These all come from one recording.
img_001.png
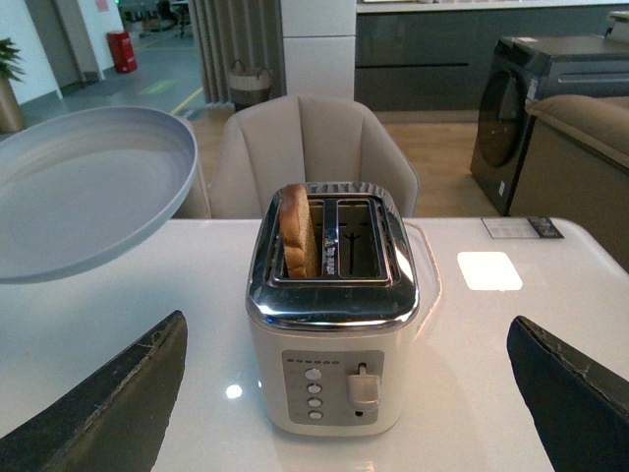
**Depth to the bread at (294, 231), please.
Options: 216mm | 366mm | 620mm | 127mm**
366mm

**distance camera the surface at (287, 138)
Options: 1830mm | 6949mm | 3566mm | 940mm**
940mm

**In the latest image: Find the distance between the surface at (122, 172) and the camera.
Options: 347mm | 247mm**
347mm

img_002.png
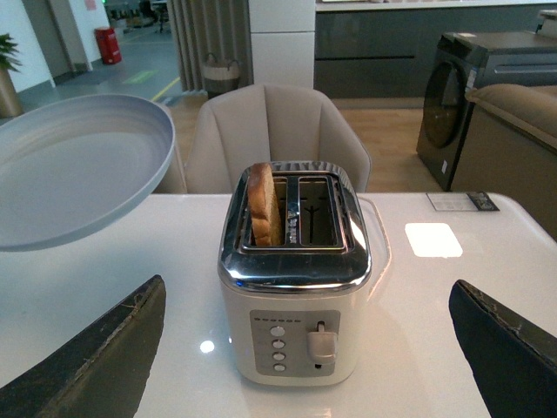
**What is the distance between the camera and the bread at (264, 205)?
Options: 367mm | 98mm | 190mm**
367mm

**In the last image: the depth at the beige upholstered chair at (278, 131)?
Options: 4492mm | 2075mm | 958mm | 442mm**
958mm

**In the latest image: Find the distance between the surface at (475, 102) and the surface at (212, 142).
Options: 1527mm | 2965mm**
1527mm

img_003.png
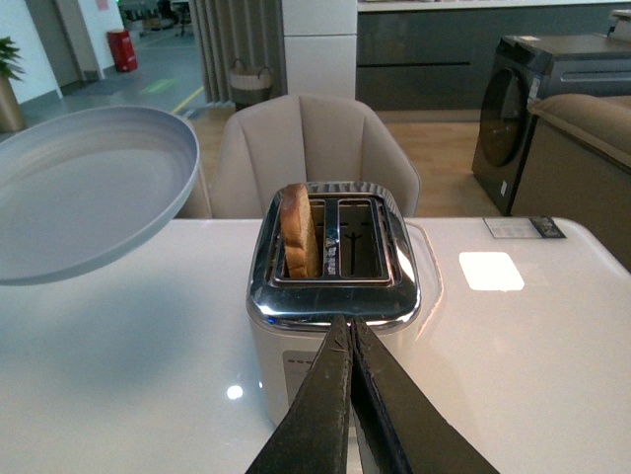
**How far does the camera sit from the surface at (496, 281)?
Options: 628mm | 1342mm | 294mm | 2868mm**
628mm

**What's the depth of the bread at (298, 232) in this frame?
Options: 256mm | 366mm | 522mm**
366mm

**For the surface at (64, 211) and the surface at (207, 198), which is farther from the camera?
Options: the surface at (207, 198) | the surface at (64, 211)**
the surface at (207, 198)

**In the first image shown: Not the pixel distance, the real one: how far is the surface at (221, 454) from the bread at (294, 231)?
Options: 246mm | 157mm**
246mm

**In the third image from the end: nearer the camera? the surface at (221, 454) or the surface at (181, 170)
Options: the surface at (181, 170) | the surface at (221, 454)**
the surface at (181, 170)

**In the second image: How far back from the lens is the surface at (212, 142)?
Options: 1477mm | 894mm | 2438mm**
894mm

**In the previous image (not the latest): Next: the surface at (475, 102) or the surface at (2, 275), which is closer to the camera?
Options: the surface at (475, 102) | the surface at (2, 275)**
the surface at (2, 275)

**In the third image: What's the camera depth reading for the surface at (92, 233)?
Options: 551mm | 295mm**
295mm

